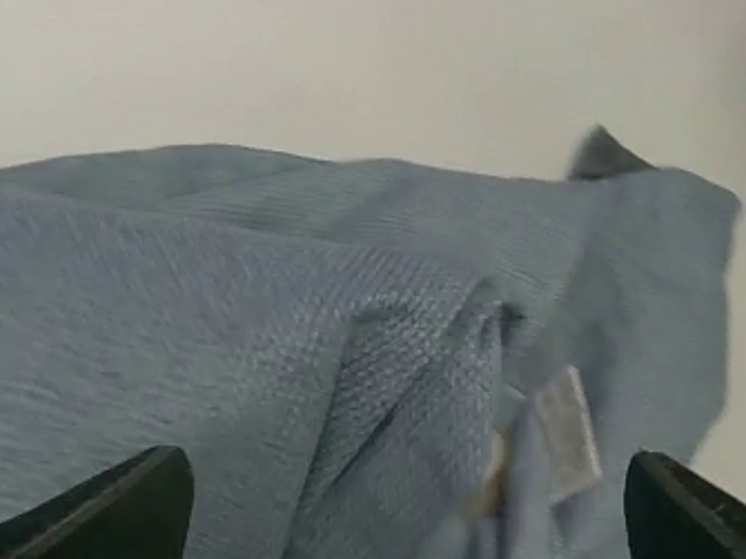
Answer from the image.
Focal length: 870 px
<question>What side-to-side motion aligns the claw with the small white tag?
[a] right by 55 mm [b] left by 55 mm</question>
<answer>a</answer>
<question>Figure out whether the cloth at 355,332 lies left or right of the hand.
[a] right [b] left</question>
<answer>b</answer>
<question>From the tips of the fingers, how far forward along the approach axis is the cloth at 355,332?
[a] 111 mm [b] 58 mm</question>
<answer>a</answer>
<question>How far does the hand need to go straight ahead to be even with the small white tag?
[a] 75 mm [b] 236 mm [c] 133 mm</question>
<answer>c</answer>
